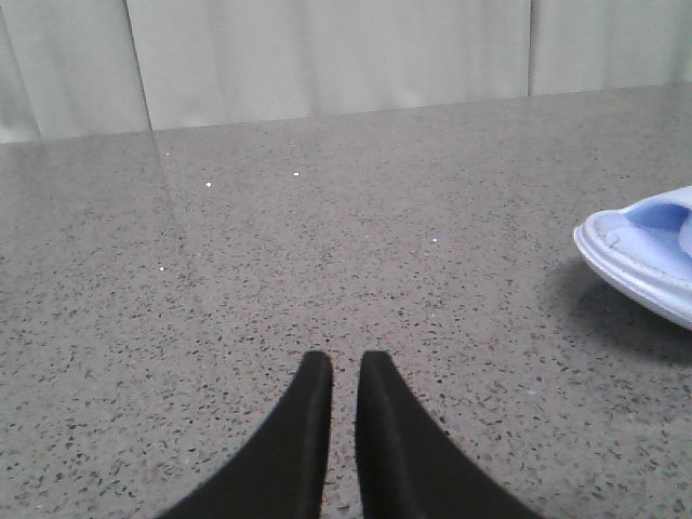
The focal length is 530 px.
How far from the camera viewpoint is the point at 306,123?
0.586 meters

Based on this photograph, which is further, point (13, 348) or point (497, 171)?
point (497, 171)

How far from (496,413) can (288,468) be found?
0.151 m

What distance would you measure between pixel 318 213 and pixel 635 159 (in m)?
0.256

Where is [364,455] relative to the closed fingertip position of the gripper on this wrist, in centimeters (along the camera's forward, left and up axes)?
(-1.8, -0.4, -0.7)

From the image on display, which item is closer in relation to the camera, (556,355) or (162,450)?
(162,450)

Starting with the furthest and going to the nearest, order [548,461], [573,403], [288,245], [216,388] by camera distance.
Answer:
[288,245] → [216,388] → [573,403] → [548,461]

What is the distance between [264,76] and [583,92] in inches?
14.30

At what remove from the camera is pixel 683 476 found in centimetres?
17.3

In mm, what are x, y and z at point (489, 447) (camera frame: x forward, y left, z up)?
(189, -50, -74)

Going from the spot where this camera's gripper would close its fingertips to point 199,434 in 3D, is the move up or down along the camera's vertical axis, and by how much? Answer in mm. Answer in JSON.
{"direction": "down", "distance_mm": 41}

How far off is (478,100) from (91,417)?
536 mm

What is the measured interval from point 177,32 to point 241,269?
34.6 cm

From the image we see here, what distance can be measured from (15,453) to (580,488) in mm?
201

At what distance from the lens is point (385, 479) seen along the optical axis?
0.243ft

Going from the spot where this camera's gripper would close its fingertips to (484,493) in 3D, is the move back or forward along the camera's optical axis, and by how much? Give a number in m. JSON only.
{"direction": "back", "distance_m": 0.050}

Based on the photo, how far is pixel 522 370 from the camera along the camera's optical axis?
222 millimetres

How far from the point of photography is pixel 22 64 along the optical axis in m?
0.548

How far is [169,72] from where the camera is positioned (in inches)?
22.27

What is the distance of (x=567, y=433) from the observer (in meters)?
0.192

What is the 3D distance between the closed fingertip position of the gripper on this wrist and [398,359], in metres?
0.120

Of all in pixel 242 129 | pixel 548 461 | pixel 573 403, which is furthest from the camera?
pixel 242 129

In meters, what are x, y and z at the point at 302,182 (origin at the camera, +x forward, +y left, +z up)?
(0.430, 0.036, 0.045)

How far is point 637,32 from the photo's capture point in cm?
62.6

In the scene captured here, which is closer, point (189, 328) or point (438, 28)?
point (189, 328)

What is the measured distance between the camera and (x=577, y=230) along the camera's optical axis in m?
0.248

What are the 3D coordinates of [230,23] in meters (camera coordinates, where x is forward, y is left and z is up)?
(0.550, 0.119, 0.220)
